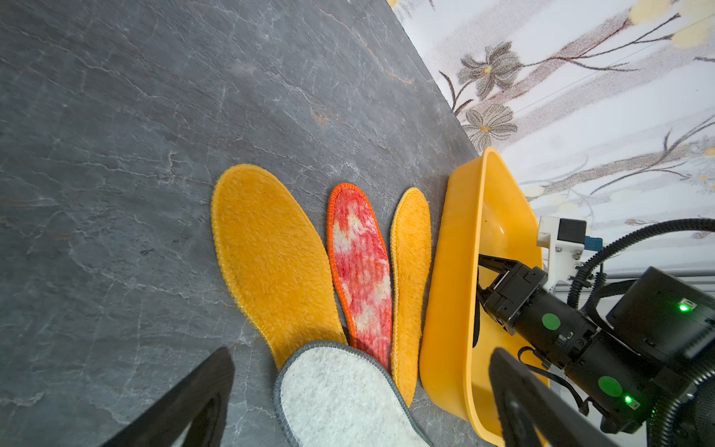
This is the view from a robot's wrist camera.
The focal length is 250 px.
Q1. Depth ordering question: the spot at pixel (256, 48) in front of the spot at pixel (121, 285) relative to the camera? Reply YES or NO.
A1. NO

Q2. How far into the scene is the spot at pixel (250, 211), counting from the camera? A rough figure will do.
A2. roughly 18 cm

Q3. Tell me the distance from the viewpoint to the spot at pixel (88, 264). A rough figure will do.
A3. roughly 13 cm

Q4. Kindly provide the distance between the spot at pixel (250, 211) and the spot at pixel (88, 264). A rough figure will do.
A4. roughly 9 cm

Q5. Give an estimate of the distance between the spot at pixel (466, 364) and the spot at pixel (121, 285). A rough figure will do.
A5. roughly 26 cm

Q6. Order the spot at pixel (467, 168) and the spot at pixel (150, 334) by distance to the camera: which is closest?
A6. the spot at pixel (150, 334)

Q7. How far is the spot at pixel (466, 364) from me, looking through this camera? A rough figure will do.
A7. roughly 23 cm

Q8. How far from the spot at pixel (150, 334) is the spot at pixel (467, 168)? A rough figure will do.
A8. roughly 38 cm

